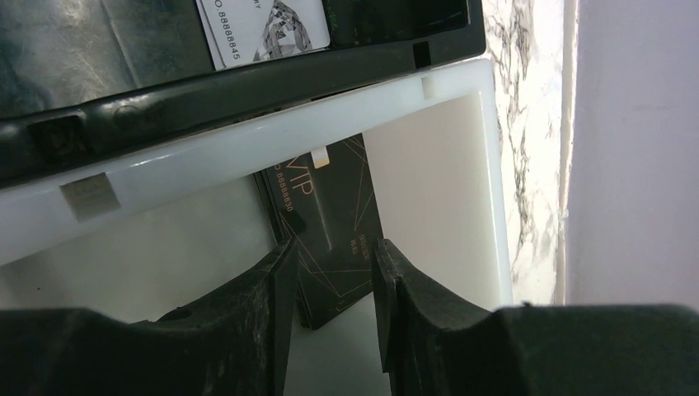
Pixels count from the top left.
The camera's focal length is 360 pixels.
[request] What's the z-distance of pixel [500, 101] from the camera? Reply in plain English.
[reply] Estimated at 27.3 centimetres.
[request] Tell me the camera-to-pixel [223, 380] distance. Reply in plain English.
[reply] Its depth is about 6.1 centimetres.
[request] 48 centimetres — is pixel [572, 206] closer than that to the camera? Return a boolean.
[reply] true
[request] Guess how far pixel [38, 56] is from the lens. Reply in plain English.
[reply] Approximately 10.9 centimetres.
